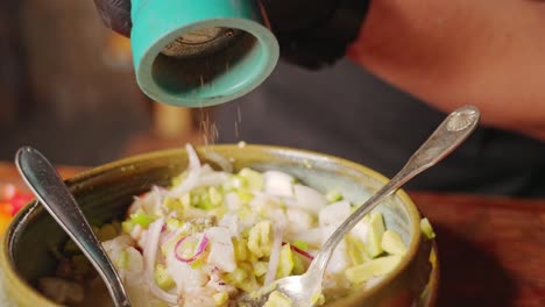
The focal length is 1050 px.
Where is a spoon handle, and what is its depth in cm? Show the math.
Pixel: (409, 171)
Edge pixels: (308, 270), (475, 108)
Size in pixels = √((475 − 308)² + (270 − 108)²) = 233 px
True size ≈ 14.9 cm
Distance = focal length × true size ÷ size in pixels = 1050 × 14.9 ÷ 233 = 67.1 cm
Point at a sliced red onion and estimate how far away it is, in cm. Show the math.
Pixel: (198, 249)
Edge pixels: (175, 256), (207, 242)
Size in pixels = √((207 − 175)² + (256 − 242)²) = 35 px
True size ≈ 2.2 cm
Distance = focal length × true size ÷ size in pixels = 1050 × 2.2 ÷ 35 = 66.0 cm
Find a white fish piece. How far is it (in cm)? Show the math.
Pixel: (221, 249)
Edge pixels: (214, 227), (227, 271)
Size in pixels = √((227 − 214)² + (271 − 227)²) = 46 px
True size ≈ 2.8 cm
Distance = focal length × true size ÷ size in pixels = 1050 × 2.8 ÷ 46 = 63.9 cm
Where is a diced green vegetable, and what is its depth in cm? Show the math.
Pixel: (372, 269)
Edge pixels: (346, 277), (401, 258)
Size in pixels = √((401 − 346)² + (277 − 258)²) = 58 px
True size ≈ 3.7 cm
Distance = focal length × true size ÷ size in pixels = 1050 × 3.7 ÷ 58 = 67.0 cm
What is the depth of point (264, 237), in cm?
66.2
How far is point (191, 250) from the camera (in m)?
0.655
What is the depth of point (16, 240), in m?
0.655
